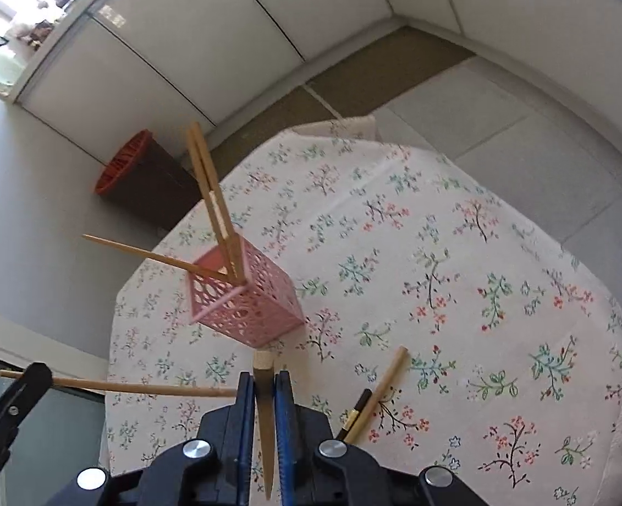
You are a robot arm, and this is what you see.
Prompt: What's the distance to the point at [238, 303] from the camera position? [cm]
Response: 30.0 centimeters.

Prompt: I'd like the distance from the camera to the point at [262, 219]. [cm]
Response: 47.7 centimeters.

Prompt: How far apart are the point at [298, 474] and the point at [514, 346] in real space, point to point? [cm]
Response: 25.1 centimeters.

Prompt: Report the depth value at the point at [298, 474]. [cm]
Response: 6.8 centimeters.

